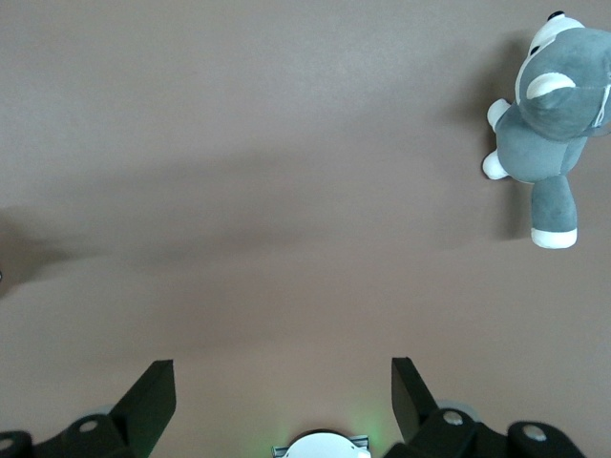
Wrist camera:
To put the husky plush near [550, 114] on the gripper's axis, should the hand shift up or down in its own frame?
up

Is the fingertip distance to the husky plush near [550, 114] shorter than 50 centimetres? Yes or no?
yes

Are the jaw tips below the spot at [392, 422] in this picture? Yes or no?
no

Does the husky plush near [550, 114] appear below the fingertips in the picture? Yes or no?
no

